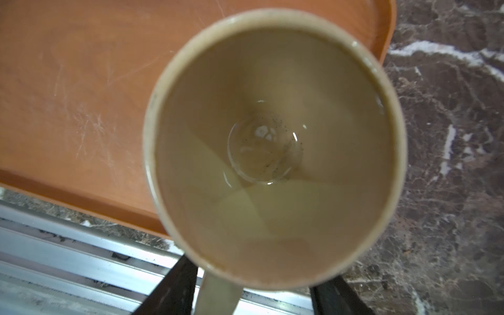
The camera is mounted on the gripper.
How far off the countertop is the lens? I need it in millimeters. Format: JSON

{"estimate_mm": 149}

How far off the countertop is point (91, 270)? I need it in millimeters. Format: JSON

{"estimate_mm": 0}

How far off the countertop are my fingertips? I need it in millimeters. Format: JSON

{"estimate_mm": 60}

